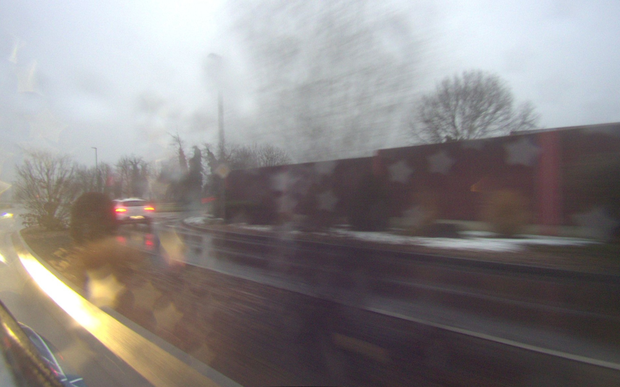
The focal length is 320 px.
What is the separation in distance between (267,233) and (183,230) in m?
5.34

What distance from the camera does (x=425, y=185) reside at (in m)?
2.17

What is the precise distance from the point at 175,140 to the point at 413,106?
76.2 meters

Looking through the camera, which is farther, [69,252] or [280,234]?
[280,234]

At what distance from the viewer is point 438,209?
7.71 feet

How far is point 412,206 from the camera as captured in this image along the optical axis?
7.62 feet

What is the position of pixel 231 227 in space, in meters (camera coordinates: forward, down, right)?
(14.65, 1.54, -3.35)

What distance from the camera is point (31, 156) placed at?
1395 cm

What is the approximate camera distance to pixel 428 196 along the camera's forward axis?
2.32 metres

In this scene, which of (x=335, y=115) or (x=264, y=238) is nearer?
(x=335, y=115)

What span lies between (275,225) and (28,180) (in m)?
10.1

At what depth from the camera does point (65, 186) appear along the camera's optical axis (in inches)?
526

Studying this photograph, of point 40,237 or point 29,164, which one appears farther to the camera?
point 29,164

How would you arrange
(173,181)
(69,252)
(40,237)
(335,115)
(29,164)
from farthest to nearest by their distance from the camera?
(173,181), (29,164), (40,237), (69,252), (335,115)

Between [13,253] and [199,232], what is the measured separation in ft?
22.4

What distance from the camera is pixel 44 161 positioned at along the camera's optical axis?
13395 mm

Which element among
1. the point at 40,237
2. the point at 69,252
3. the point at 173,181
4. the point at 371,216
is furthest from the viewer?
the point at 173,181

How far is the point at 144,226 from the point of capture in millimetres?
15752

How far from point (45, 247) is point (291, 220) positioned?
25.7 feet

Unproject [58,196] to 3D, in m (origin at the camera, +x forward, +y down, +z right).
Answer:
(13.39, 0.16, -10.24)

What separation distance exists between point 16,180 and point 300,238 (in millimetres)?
12058

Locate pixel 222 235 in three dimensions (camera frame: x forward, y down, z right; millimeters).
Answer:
(13158, 1722, -3360)

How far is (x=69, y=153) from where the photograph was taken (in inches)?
584
